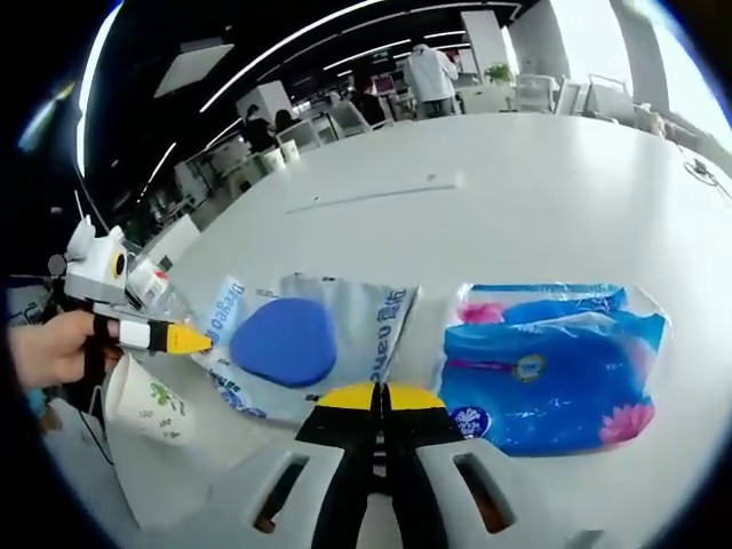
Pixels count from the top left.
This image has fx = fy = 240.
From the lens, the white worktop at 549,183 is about 23 cm away.
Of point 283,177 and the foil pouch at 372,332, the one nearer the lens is the foil pouch at 372,332.
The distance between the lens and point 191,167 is 369 cm.
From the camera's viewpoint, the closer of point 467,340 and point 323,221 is point 467,340.
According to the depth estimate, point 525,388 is 10 cm from the camera.
